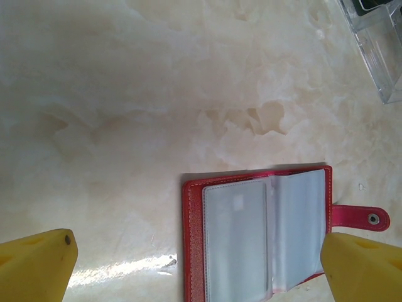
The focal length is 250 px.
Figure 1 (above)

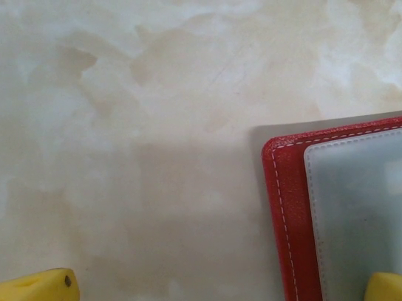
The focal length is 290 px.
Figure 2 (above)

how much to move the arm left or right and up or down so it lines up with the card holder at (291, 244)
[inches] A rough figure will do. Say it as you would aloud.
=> one inch right, then zero inches up
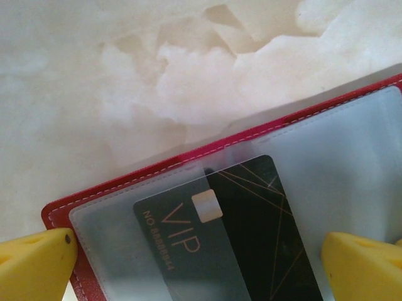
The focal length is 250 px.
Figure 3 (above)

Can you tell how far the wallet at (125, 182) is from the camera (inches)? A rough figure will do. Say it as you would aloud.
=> four inches
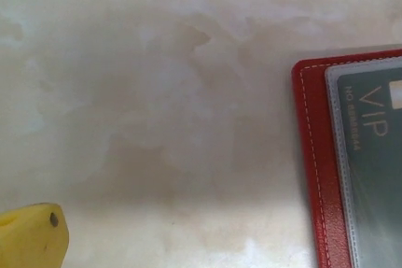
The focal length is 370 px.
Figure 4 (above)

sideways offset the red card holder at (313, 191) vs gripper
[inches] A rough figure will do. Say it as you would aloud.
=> one inch right
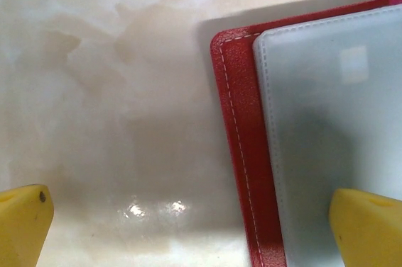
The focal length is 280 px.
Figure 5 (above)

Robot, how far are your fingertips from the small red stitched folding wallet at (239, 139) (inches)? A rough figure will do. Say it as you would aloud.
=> one inch
